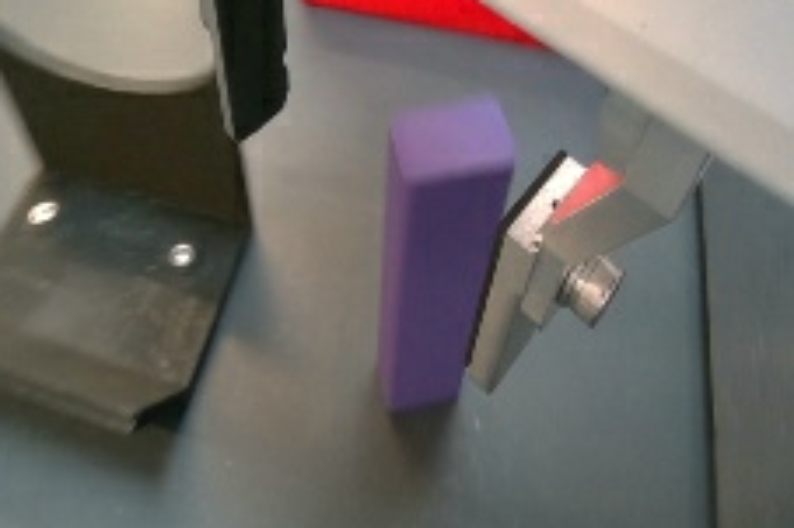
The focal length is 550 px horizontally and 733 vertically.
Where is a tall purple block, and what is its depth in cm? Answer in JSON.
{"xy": [449, 166], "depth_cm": 14.6}
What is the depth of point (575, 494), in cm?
21.0
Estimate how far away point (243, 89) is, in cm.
16.9
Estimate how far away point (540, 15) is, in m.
0.070
